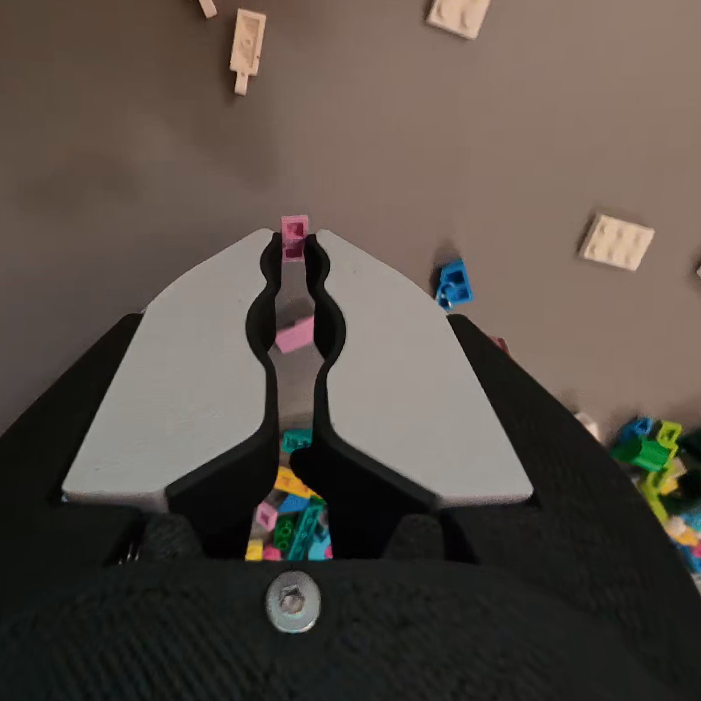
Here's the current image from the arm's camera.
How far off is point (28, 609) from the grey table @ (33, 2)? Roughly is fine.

14 cm

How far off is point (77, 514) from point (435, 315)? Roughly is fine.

7 cm

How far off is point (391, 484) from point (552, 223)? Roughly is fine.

14 cm

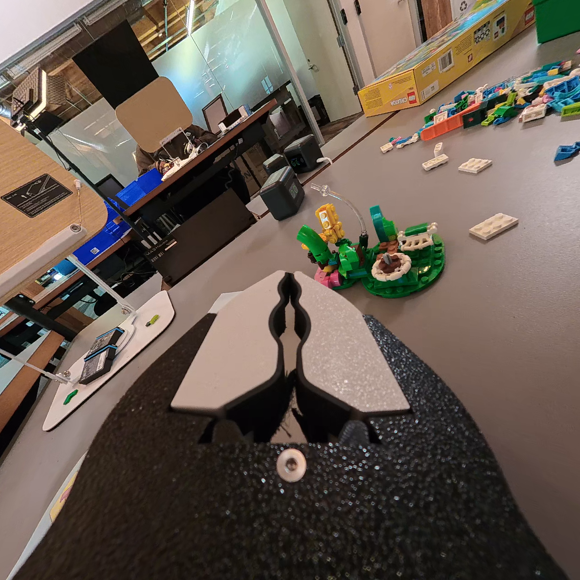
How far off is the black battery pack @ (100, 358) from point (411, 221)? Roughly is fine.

45 cm

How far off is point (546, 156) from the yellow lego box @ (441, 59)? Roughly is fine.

39 cm

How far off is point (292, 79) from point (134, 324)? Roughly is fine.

419 cm

